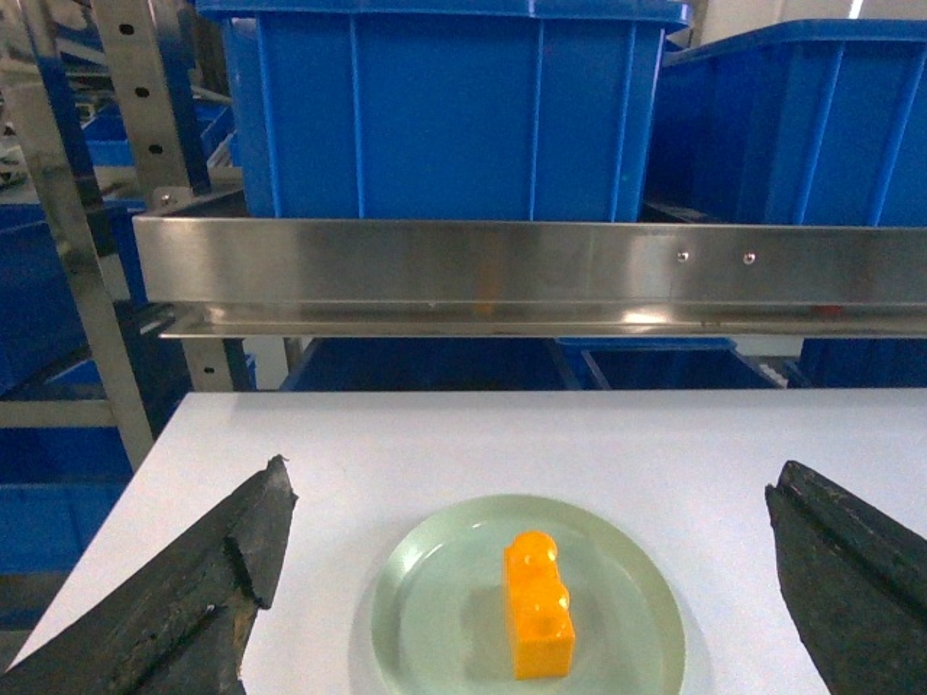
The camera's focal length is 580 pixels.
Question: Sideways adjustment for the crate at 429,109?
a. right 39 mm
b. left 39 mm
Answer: b. left 39 mm

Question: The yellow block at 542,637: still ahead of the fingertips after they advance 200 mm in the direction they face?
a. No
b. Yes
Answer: a. No

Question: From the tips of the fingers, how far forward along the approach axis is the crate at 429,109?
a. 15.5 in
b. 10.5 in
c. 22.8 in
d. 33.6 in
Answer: a. 15.5 in

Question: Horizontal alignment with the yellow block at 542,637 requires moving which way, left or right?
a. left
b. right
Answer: b. right

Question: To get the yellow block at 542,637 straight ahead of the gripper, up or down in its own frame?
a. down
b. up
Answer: a. down

